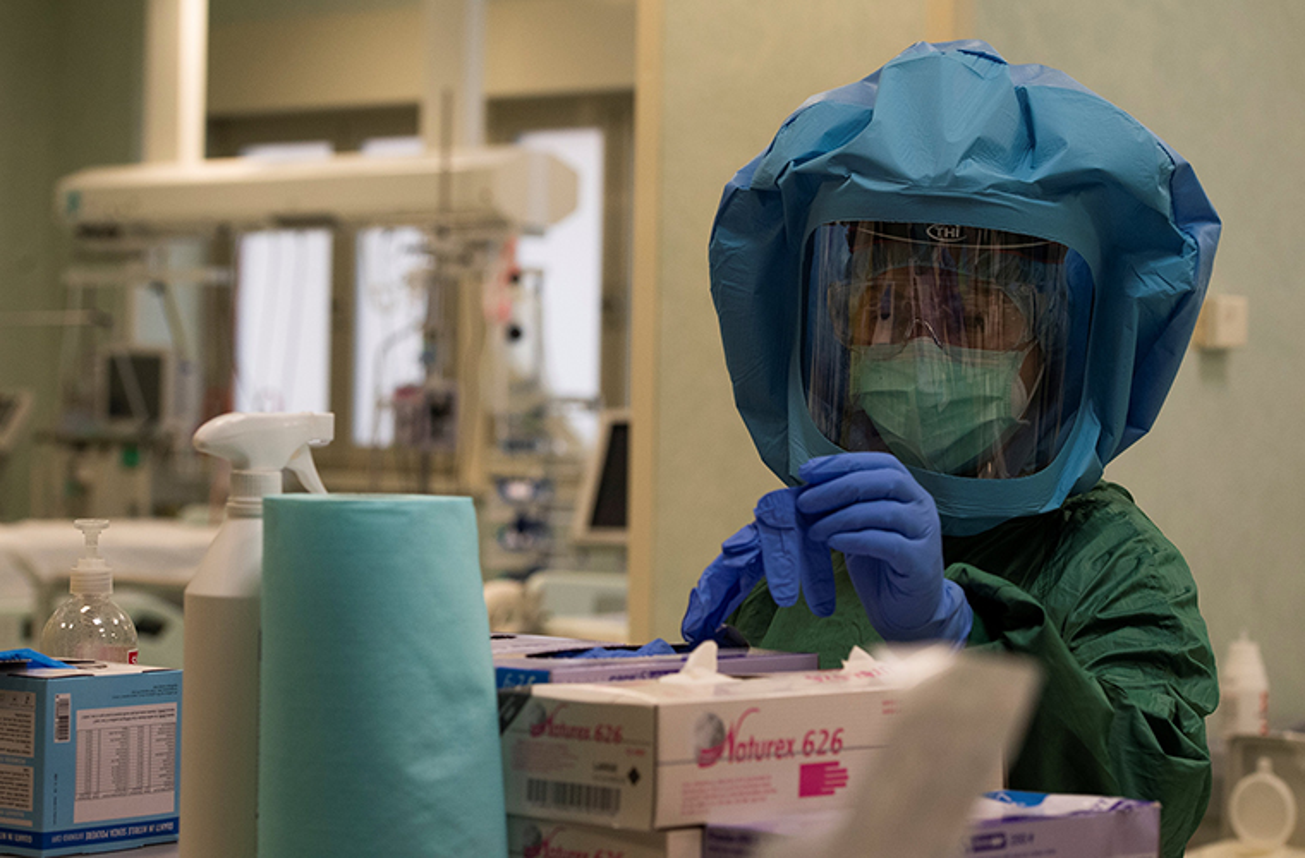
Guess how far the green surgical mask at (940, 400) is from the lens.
1.48 meters
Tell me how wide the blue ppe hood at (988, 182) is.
0.36 meters
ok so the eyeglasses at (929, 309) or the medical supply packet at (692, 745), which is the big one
The medical supply packet
